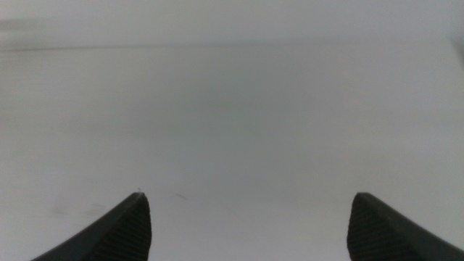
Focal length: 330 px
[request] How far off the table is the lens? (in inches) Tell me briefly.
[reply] The camera is at 12.9 inches.
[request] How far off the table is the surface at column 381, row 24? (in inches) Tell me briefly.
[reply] Its height is 1.3 inches.
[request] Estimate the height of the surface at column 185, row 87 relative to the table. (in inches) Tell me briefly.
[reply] It's 0.0 inches up.
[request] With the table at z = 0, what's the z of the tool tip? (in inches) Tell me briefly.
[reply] The tips are 8.7 inches up.
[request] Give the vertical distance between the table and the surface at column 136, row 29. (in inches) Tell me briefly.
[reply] It's 1.5 inches up.
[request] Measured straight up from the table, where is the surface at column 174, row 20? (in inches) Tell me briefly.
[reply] It's 2.2 inches up.
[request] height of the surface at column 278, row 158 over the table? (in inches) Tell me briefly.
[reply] It's 0.0 inches up.
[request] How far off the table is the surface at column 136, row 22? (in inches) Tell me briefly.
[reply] Its height is 2.1 inches.
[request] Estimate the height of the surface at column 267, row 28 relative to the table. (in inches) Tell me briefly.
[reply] Its height is 1.4 inches.
